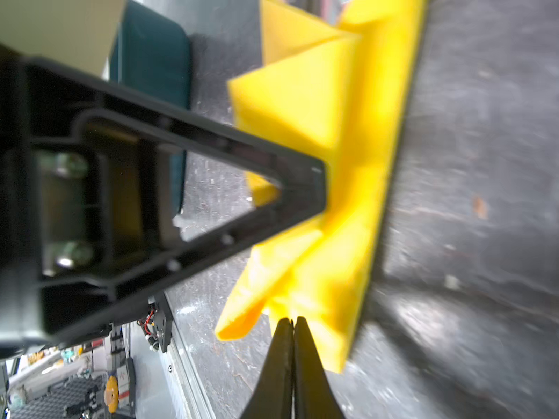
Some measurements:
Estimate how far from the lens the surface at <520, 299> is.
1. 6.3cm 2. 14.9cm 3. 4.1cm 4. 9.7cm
1

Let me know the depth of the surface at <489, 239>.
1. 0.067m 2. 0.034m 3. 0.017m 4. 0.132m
1

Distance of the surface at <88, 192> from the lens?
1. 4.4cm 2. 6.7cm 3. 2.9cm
2

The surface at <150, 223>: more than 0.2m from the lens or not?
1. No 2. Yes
1

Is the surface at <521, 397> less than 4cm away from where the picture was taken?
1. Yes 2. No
2

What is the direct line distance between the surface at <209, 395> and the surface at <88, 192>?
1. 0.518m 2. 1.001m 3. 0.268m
3

